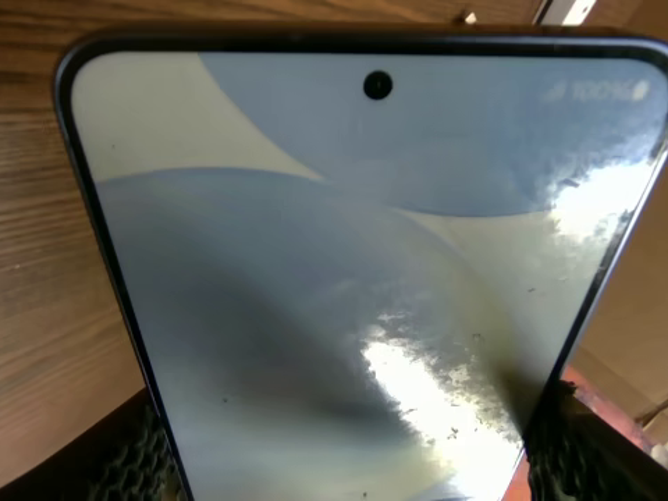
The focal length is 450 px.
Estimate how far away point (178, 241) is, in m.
0.07
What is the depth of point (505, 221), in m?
0.07
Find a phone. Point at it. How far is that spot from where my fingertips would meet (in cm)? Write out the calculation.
Where the fingertips would meet: pixel (328, 411), depth ≈ 9.5 cm
Phone: pixel (366, 188), depth ≈ 6.6 cm
Forward = object depth − fingertip depth = 6.6 − 9.5 = -2.9 cm
Right of the fingertips ≈ 0.6 cm
Down from the fingertips ≈ -4.3 cm
Straight-line distance = √(forward² + right² + down²) = √((-2.9)² + 0.6² + (-4.3)²) = 5.2 cm
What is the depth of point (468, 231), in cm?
6.9
